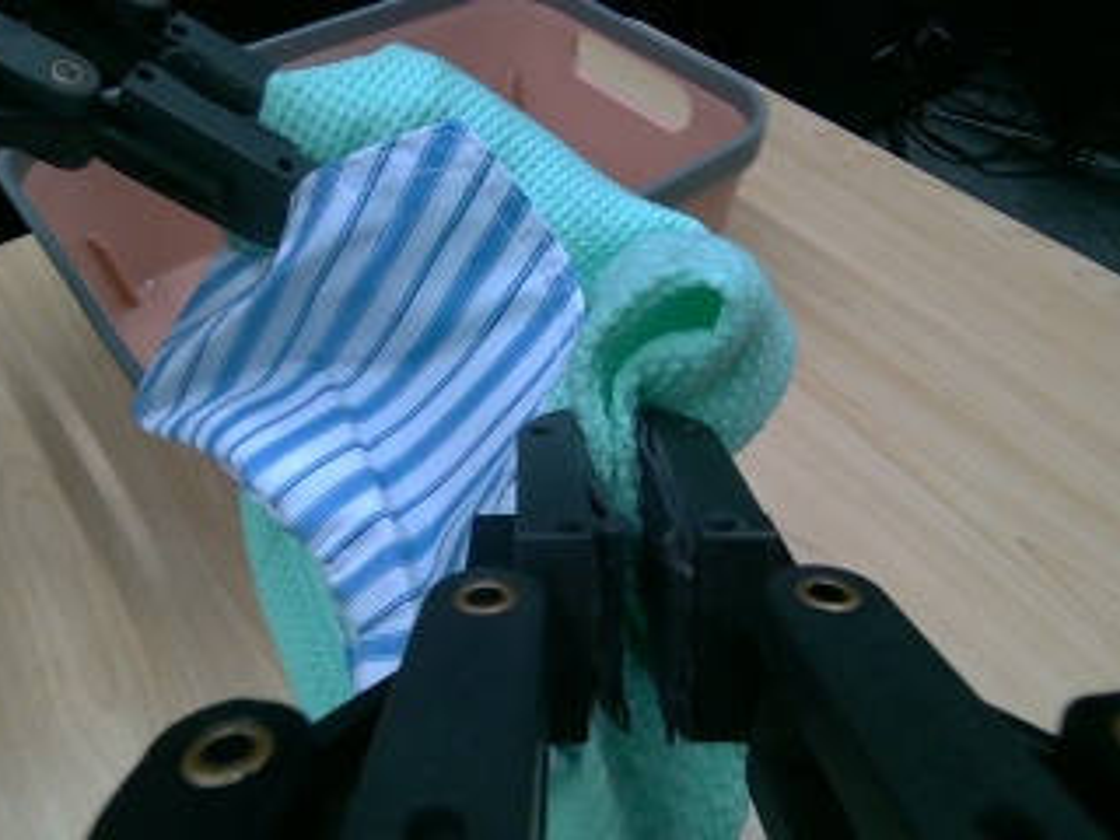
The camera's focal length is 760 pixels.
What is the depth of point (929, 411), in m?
0.329
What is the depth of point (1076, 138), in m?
1.366
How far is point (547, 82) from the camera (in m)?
0.420
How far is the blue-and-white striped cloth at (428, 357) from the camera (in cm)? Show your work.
Real span: about 6.6 cm
Opposite edges: (261, 497), (559, 248)
Span in the image = sqrt((559 - 261)^2 + (497 - 248)^2) = 388 px
Depth = focal length * real span / span in the image = 760 * 6.6 / 388 = 12.9 cm
